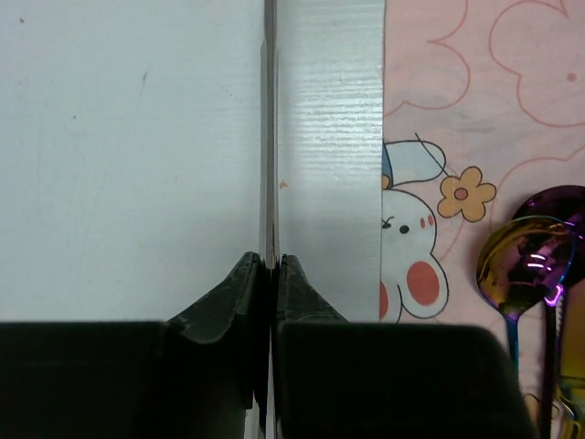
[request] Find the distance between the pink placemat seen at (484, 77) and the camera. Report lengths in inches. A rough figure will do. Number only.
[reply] 7
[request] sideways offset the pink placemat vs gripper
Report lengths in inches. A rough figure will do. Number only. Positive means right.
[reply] 4
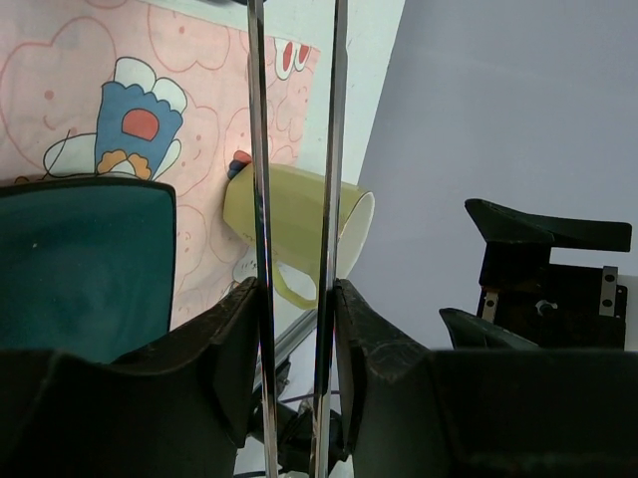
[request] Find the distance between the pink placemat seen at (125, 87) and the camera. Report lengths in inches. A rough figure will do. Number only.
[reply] 8
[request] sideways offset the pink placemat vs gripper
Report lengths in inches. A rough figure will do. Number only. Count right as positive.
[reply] -4
